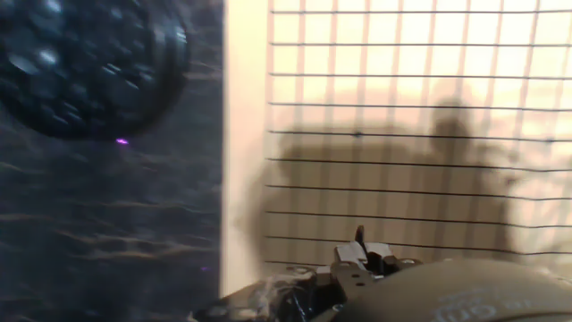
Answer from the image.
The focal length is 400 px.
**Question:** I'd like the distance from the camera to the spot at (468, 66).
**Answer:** 11.8 in

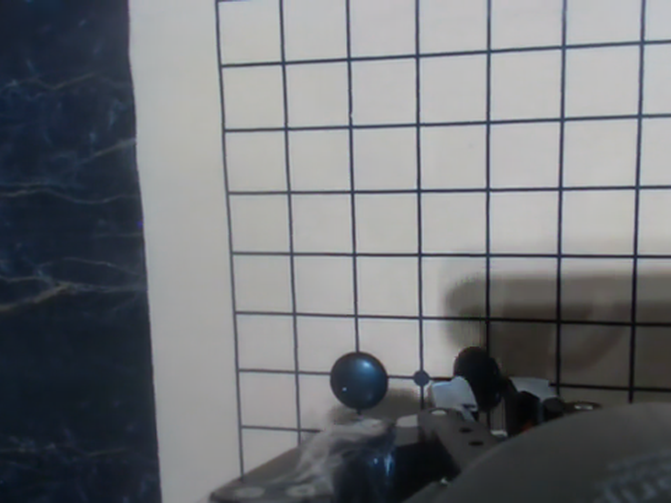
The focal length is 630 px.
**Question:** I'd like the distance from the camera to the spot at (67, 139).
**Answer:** 9.9 in

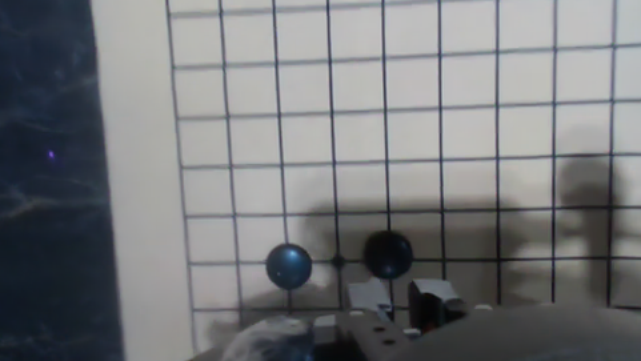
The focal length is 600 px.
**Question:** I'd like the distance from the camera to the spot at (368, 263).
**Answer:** 11.0 in

